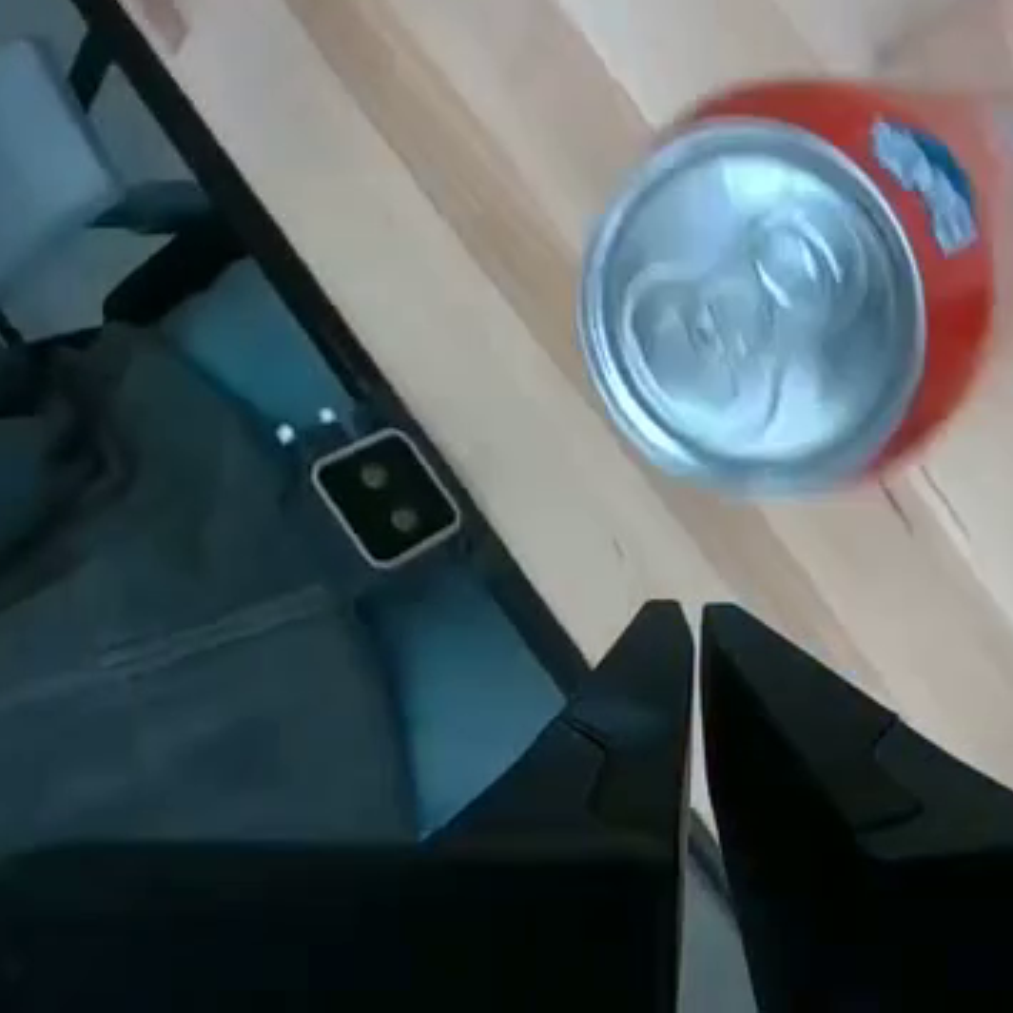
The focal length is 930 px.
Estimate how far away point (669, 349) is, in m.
0.135
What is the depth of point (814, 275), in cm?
12.3
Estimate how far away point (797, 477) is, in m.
0.135
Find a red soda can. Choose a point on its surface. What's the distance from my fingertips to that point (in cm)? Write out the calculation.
Where the fingertips would meet: pixel (712, 649), depth ≈ 10.9 cm
Red soda can: pixel (794, 289), depth ≈ 12.5 cm
Ahead = object depth − fingertip depth = 12.5 − 10.9 = 1.6 cm
Right of the fingertips ≈ 1.3 cm
Down from the fingertips ≈ -4.6 cm
Distance = √(ahead² + right² + down²) = √(1.6² + 1.3² + (-4.6)²) = 5.0 cm
